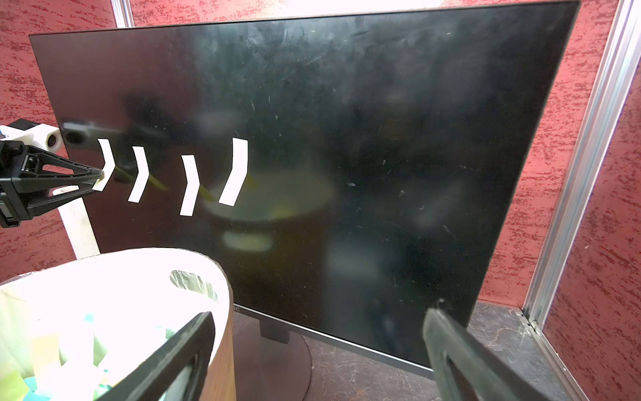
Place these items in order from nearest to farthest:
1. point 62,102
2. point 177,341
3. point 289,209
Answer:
point 177,341 → point 289,209 → point 62,102

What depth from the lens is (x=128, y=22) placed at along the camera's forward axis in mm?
707

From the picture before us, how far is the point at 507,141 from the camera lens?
0.184 metres

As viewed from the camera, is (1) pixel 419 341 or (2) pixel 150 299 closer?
(1) pixel 419 341

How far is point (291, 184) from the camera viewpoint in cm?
25.8

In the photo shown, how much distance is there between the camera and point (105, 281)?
28.1cm

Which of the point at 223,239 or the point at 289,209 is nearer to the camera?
the point at 289,209

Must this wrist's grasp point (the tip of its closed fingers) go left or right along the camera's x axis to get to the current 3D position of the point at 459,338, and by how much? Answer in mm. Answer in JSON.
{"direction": "right", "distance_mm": 48}

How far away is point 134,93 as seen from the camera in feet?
0.948

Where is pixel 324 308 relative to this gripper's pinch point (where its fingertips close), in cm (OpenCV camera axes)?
(0.9, 8.8, 20.5)

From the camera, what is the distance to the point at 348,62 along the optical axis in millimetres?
203

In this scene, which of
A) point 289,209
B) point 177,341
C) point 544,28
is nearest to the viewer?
point 177,341

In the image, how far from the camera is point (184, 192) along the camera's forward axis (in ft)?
1.032

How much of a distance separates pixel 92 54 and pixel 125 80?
0.185ft

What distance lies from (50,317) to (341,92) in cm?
39.5

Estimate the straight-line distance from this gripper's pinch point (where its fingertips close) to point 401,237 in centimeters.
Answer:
16.7

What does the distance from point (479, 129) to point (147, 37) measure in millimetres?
359

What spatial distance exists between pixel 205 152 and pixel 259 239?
0.407 ft

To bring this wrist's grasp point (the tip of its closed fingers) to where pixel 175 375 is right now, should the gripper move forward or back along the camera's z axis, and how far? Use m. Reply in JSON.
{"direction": "back", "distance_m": 0.024}

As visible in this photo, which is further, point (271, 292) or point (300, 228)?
point (271, 292)

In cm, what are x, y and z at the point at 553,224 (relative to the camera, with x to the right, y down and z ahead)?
(53.2, 5.8, 50.2)

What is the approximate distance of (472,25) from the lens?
169 mm

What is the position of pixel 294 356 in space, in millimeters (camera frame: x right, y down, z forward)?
(-46, 303, 456)

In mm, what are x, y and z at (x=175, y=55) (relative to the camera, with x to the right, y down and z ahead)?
(-161, -149, 254)

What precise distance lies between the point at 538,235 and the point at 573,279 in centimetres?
9.9

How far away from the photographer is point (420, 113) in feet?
0.646

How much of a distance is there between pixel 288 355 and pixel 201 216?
33.0cm
